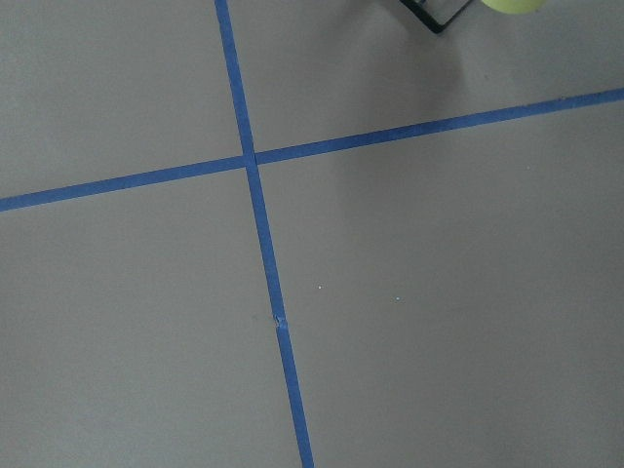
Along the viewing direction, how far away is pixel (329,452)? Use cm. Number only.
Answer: 38.1
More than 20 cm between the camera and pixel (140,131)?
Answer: Yes
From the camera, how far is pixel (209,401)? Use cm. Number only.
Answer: 37.5
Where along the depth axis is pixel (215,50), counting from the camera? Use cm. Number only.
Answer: 37.1
